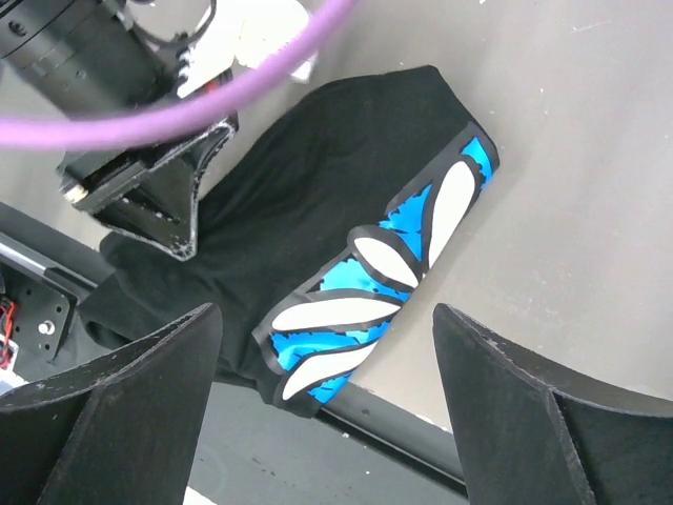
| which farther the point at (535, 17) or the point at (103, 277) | The point at (103, 277). |
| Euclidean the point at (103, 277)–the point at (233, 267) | 18.7cm. |
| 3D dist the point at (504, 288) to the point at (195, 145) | 22.7cm. |
